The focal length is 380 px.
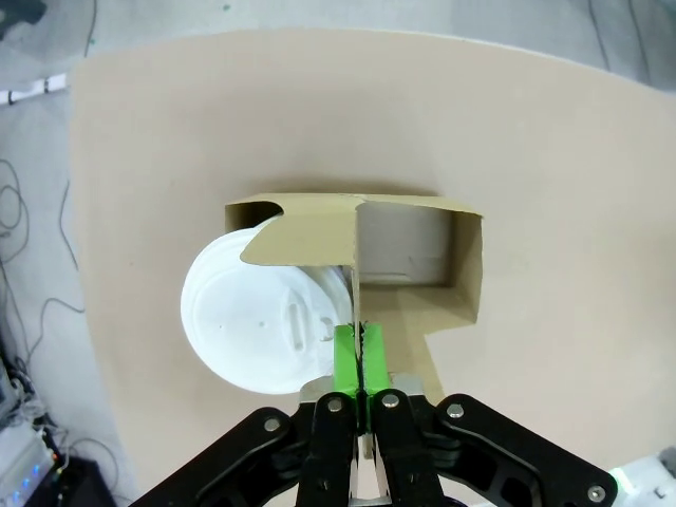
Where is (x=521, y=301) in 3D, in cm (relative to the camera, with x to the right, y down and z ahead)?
(20.4, 4.7, 39.2)

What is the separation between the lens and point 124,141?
341 millimetres

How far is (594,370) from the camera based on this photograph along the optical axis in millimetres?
419

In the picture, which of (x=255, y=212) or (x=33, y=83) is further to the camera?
(x=33, y=83)

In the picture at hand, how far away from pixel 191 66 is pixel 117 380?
0.373 m

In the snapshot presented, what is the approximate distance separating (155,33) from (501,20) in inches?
49.57

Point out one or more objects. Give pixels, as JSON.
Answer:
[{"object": "seemingly tilted carrier", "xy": [318, 226]}]

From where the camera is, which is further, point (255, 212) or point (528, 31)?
point (528, 31)

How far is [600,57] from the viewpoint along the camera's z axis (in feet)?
3.735

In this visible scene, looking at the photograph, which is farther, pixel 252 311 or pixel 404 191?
pixel 404 191

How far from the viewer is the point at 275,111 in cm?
34.1

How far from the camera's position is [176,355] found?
0.397 m

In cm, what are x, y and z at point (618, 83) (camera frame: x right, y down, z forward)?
(33.4, -20.9, 33.3)

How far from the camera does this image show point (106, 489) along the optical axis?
149.2 centimetres

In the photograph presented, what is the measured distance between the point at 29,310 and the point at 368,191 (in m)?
1.738

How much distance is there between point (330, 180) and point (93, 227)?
0.867 ft

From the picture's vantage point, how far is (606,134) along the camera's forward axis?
1.144ft

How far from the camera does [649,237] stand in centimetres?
37.8
